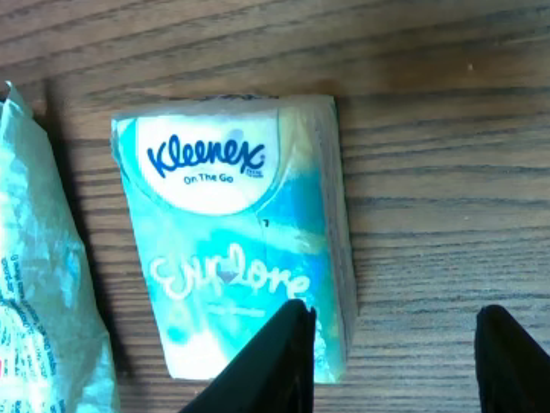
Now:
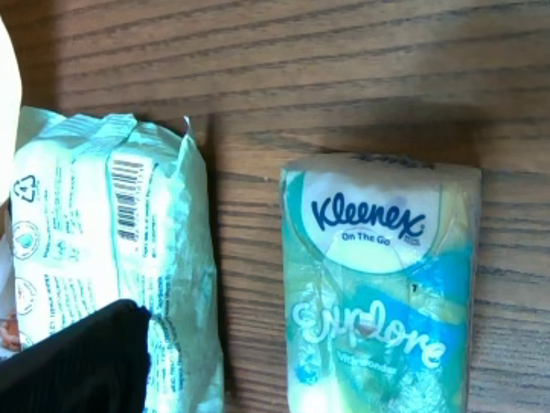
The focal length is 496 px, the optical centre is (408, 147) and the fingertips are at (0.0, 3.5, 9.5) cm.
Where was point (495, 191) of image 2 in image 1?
[353, 117]
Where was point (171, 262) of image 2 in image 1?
[15, 241]
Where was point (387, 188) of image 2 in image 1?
[222, 122]
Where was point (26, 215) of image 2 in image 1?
out of view
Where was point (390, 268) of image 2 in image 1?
[239, 207]
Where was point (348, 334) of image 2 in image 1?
[212, 284]
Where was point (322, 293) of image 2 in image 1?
[176, 245]
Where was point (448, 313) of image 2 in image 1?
[306, 244]
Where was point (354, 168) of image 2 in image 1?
[190, 108]
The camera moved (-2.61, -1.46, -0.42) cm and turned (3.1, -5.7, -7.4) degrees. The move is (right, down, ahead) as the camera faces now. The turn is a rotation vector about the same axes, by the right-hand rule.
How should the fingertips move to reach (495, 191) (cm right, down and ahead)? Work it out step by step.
In image 1: (353, 117)
Lens distortion: small
With the camera's turn undone = (353, 117) rotated by (-3.1, 5.7, 7.4) degrees = (405, 140)
Disparity in x = 405 - 495 = -90 px
Pixels from centre = 405 - 408 = -3 px
Depth = (focal length · move right - pixels from centre · move ahead) / disparity = (496 · (-2.61) - (-3) · (-0.42)) / (-90) = (-1294.56 - 1.26) / (-90) = -1295.82 / (-90) = 14.4 cm
Right of the camera = (x - centre x) · depth / focal length = (495 - 408) · 14.4 / 496 = 2.5 cm
Down from the camera = (y - centre y) · depth / focal length = (191 - 147) · 14.4 / 496 = 1.3 cm
From the fingertips = (right, down, depth) - fingertips = (2.5, 1.3, 14.4) - (0.0, 3.5, 9.5) = (2.5, -2.2, 4.9) cm
Would closing now pinch that exact spot? no
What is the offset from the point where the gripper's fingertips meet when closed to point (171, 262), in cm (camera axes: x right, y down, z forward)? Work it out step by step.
In image 1: (15, 241)
Lens distortion: small
With the camera's turn undone = (15, 241) rotated by (-3.1, 5.7, 7.4) degrees = (77, 216)
Disparity in x = 77 - 171 = -94 px
Pixels from centre = 77 - 408 = -331 px
Depth = (focal length · move right - pixels from centre · move ahead) / disparity = (496 · (-2.61) - (-331) · (-0.42)) / (-94) = (-1294.56 - 139.02) / (-94) = -1433.58 / (-94) = 15.3 cm
Right of the camera = (x - centre x) · depth / focal length = (171 - 408) · 15.3 / 496 = -7.3 cm
Down from the camera = (y - centre y) · depth / focal length = (262 - 147) · 15.3 / 496 = 3.5 cm
From the fingertips = (right, down, depth) - fingertips = (-7.3, 3.5, 15.3) - (0.0, 3.5, 9.5) = (-7.3, 0.0, 5.8) cm
Would closing now pinch that exact spot? no
